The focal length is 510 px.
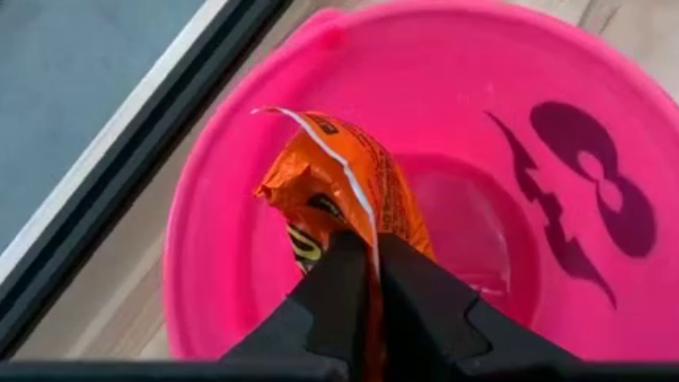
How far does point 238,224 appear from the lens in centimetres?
17.1

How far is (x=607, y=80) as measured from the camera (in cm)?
13.7

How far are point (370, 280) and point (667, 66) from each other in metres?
0.23

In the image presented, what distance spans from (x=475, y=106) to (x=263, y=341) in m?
0.14

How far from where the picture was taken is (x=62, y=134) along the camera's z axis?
118.6 centimetres

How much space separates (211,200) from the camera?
0.496 feet

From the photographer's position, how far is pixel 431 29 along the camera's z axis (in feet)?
0.48

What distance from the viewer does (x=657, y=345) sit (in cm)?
14.6

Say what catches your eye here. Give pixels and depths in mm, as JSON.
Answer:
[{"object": "pink cup", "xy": [632, 113], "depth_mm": 138}, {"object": "orange candy", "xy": [341, 184], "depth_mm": 107}]

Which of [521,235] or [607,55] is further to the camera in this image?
[521,235]

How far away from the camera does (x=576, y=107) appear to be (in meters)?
0.16

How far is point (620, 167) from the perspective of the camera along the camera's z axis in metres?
0.15

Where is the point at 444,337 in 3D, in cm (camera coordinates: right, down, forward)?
(1.3, 1.8, 6.5)

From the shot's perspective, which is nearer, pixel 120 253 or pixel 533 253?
pixel 533 253

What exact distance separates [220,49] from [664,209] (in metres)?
0.20

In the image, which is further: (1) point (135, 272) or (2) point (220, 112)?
(1) point (135, 272)

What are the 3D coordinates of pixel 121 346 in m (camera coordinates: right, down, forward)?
(-0.108, 0.077, 0.251)
